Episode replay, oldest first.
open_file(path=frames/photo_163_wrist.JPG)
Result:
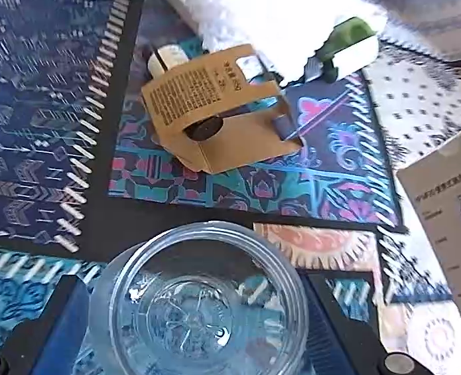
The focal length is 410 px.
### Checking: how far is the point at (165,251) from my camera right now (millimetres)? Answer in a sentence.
Measured from the camera, the point at (165,251) is 120 mm away.

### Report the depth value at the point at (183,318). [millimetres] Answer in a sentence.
The range from the camera to the point at (183,318) is 120 mm.

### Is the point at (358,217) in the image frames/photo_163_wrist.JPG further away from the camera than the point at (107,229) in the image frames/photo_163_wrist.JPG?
Yes

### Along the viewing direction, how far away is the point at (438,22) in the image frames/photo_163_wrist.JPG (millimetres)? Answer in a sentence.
Relative to the camera, the point at (438,22) in the image frames/photo_163_wrist.JPG sits at a depth of 389 mm.

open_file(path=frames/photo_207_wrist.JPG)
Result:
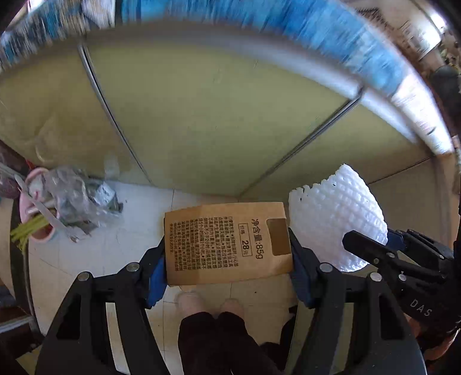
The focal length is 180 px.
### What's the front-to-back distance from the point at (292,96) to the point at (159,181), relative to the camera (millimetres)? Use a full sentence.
The distance from the camera to the point at (159,181) minus the distance to the point at (292,96) comes out to 426 mm.

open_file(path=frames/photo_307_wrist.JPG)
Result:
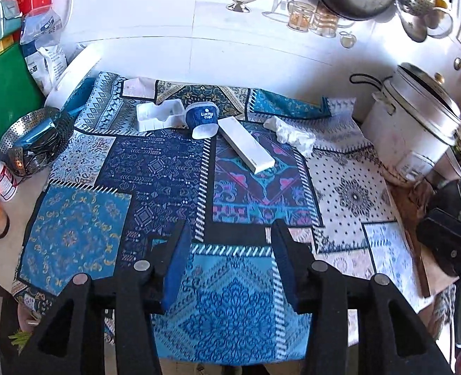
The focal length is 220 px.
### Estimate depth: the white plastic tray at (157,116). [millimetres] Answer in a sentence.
The estimated depth of the white plastic tray at (157,116) from the camera is 446 mm.

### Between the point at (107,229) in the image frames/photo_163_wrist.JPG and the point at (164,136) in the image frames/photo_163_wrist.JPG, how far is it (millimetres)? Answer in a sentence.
The distance separating the point at (164,136) in the image frames/photo_163_wrist.JPG and the point at (107,229) in the image frames/photo_163_wrist.JPG is roughly 62 mm.

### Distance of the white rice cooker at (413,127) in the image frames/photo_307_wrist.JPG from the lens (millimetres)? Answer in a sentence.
The white rice cooker at (413,127) in the image frames/photo_307_wrist.JPG is at a depth of 332 mm.

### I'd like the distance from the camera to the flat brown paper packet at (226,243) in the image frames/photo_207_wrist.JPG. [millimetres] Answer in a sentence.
Measured from the camera, the flat brown paper packet at (226,243) in the image frames/photo_207_wrist.JPG is 84 mm away.

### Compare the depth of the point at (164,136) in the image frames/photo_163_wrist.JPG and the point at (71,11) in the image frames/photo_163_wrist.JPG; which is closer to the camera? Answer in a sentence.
Of the point at (164,136) in the image frames/photo_163_wrist.JPG and the point at (71,11) in the image frames/photo_163_wrist.JPG, the shallower in depth is the point at (164,136) in the image frames/photo_163_wrist.JPG.

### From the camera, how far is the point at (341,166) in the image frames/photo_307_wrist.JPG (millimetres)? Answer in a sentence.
The point at (341,166) in the image frames/photo_307_wrist.JPG is at a depth of 470 mm.

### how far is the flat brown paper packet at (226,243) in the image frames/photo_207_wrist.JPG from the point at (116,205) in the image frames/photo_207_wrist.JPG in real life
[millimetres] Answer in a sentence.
Taking depth into account, the point at (116,205) in the image frames/photo_207_wrist.JPG and the flat brown paper packet at (226,243) in the image frames/photo_207_wrist.JPG are 721 mm apart.

